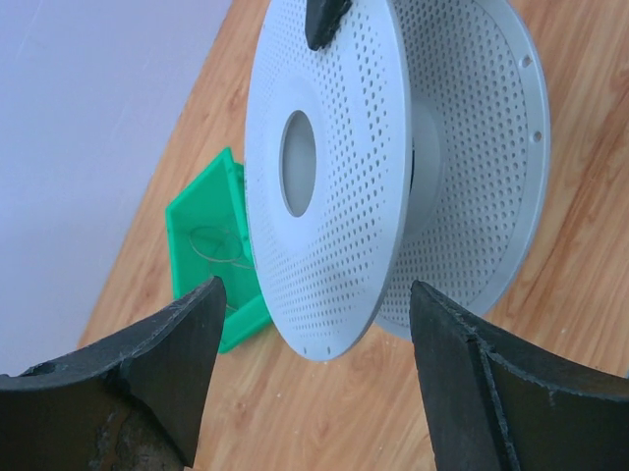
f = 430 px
Query: Measure how far the surface at (338, 300) and the surface at (310, 174) are from each other.
Result: Roughly 82 millimetres.
Query: So which is further, the surface at (171, 24) or the surface at (600, 360)?
Result: The surface at (171, 24).
Query: How far away from the viewer does the surface at (480, 248) sit?
Result: Roughly 191 millimetres.
Query: quick check: the surface at (310, 174) or the surface at (369, 40) closer to cam?
Result: The surface at (369, 40).
Query: closer one? the surface at (239, 427) / the surface at (338, 300)
Result: The surface at (338, 300).
